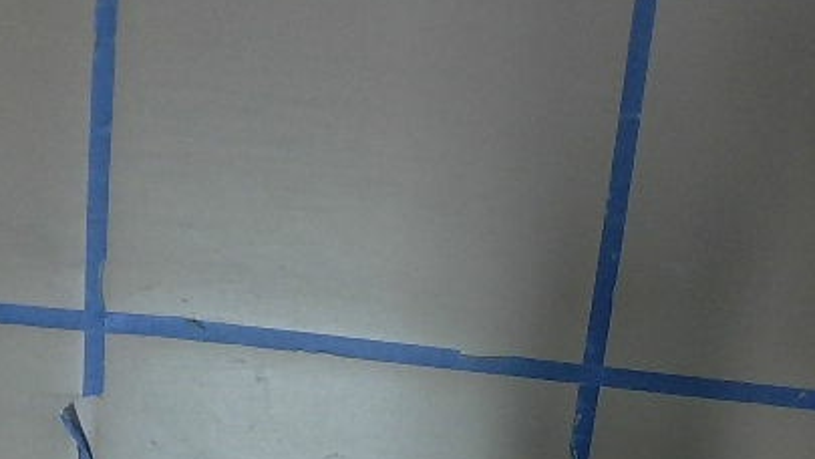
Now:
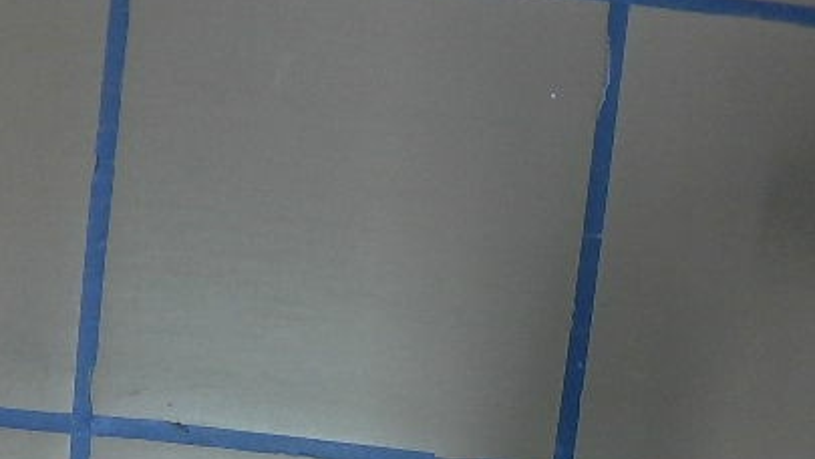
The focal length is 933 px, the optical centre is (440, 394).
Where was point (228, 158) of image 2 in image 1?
[236, 32]
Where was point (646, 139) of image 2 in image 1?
[692, 7]
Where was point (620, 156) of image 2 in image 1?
[663, 25]
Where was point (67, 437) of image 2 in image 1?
[81, 335]
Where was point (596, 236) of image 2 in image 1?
[634, 116]
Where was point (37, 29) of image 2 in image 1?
out of view
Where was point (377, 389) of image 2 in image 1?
[399, 283]
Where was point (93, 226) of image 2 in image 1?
[96, 110]
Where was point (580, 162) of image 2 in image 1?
[618, 33]
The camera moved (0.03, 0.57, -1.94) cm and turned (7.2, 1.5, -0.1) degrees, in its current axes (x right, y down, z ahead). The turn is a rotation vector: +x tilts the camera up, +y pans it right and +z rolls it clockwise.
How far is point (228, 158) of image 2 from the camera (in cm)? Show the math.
In image 1: (236, 32)
Lens distortion: small
Without the rotation = (236, 32) rotated by (-7.2, -1.5, 0.1) degrees = (219, 159)
Disparity in x = 219 − 228 = -9 px, too small to triangulate
Estimated depth ≈ 45.7 cm
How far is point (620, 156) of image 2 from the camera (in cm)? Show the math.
In image 1: (663, 25)
Lens distortion: small
Without the rotation = (663, 25) rotated by (-7.2, -1.5, 0.1) degrees = (629, 157)
Disparity in x = 629 − 620 = 9 px, too small to triangulate
Estimated depth ≈ 45.8 cm
